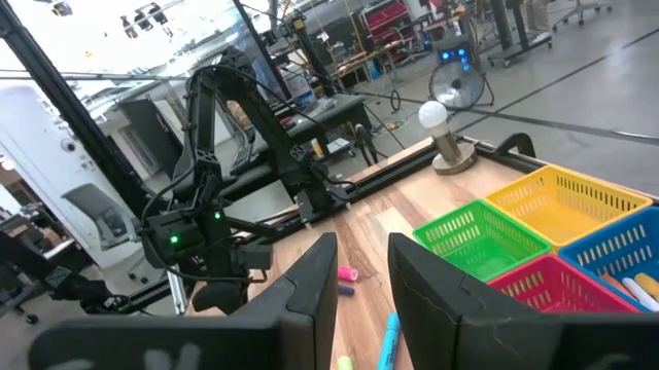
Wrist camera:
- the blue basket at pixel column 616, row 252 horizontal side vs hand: right
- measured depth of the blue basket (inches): 13.8
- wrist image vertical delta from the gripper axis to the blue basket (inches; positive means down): 5.2
